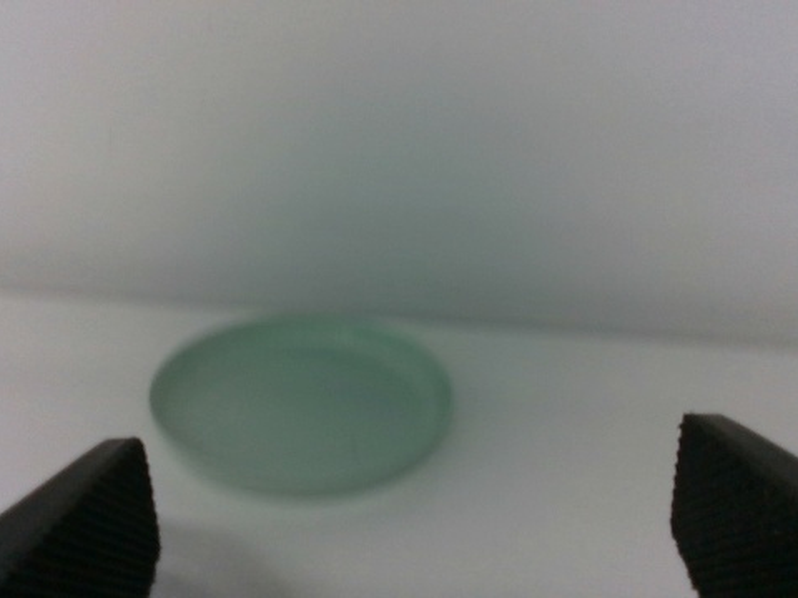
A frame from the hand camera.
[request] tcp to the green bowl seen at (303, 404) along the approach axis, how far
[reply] 0.332 meters
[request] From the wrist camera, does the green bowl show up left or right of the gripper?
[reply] left
